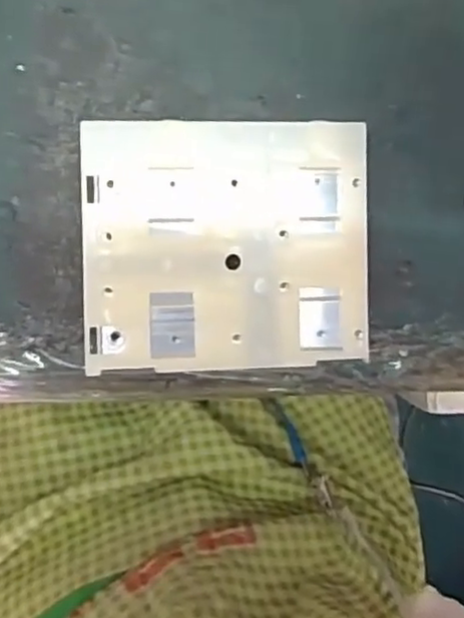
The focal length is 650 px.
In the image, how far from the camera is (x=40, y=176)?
302 mm

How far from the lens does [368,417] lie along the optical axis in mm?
507

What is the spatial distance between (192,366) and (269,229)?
0.232 feet

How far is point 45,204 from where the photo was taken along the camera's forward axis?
303 mm

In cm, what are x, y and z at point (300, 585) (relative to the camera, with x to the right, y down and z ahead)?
(3.8, 15.2, 37.9)

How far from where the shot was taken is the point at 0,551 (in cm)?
42.1

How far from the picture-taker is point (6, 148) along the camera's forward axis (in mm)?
299

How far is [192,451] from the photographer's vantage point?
430 millimetres

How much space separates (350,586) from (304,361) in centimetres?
14.8

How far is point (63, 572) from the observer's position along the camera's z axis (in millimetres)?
414

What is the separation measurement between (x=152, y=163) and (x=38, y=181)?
60 mm

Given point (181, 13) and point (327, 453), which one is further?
point (327, 453)

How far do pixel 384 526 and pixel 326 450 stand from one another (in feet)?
0.21

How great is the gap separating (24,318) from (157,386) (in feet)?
0.24

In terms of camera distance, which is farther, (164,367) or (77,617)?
(77,617)

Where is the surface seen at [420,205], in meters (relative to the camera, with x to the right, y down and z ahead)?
(0.098, -0.054, 0.335)

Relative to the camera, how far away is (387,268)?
0.33m

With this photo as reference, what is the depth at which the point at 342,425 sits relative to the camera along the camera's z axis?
0.49 m

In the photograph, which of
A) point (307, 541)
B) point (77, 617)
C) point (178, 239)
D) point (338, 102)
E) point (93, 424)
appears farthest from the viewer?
point (93, 424)

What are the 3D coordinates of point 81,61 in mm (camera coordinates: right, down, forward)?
(-71, -117, 298)

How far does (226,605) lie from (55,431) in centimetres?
18.0

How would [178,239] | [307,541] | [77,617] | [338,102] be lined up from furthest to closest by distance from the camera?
[307,541], [77,617], [338,102], [178,239]

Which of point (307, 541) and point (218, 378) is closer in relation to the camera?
point (218, 378)
